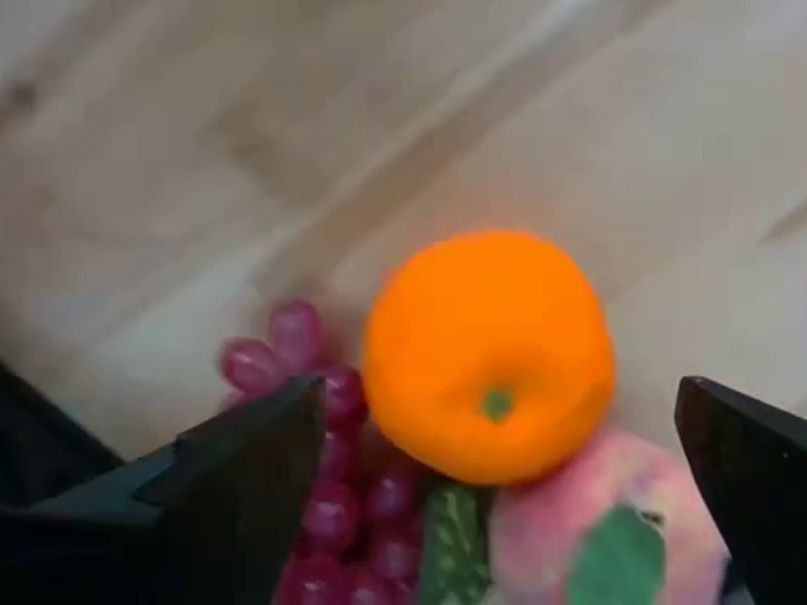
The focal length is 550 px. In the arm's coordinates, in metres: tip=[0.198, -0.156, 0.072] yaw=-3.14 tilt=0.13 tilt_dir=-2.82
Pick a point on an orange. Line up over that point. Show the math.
Orange: at (488, 352)
Spot straight below the gripper: (481, 326)
Gap right in the image ≈ 0.002 m
Gap up in the image ≈ -0.007 m
Image right, in the arm's axes = (cos(yaw), sin(yaw)) = (cos(-3.14), sin(-3.14)) = (-1.000, -0.002)
Image up, in the arm's axes = (-sin(yaw), cos(yaw)) = (0.002, -1.000)
Move = gap right · image right + gap up · image up = 0.002 · (-1.000, -0.002) + (-0.007) · (0.002, -1.000) = (-0.002, 0.007) m
Target = tip + move = (0.198, -0.156) + (-0.002, 0.007) = (0.196, -0.149) m
Distance to move = √((-0.002)² + 0.007²) = 0.007 m
Lined up before moving (within 0.02 m)? 0.007 < 0.02, so yes
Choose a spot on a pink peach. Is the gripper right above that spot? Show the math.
Pink peach: at (597, 547)
Spot straight below the gripper: (481, 326)
Gap right in the image ≈ 0.034 m
Gap up in the image ≈ -0.067 m
Image right, in the arm's axes = (cos(yaw), sin(yaw)) = (cos(-3.14), sin(-3.14)) = (-1.000, -0.002)
Image up, in the arm's axes = (-sin(yaw), cos(yaw)) = (0.002, -1.000)
Move = gap right · image right + gap up · image up = 0.034 · (-1.000, -0.002) + (-0.067) · (0.002, -1.000) = (-0.034, 0.067) m
Target = tip + move = (0.198, -0.156) + (-0.034, 0.067) = (0.164, -0.089) m
Distance to move = √((-0.034)² + 0.067²) = 0.075 m
Lined up (within 0.02 m)? 0.075 ≥ 0.02, so no
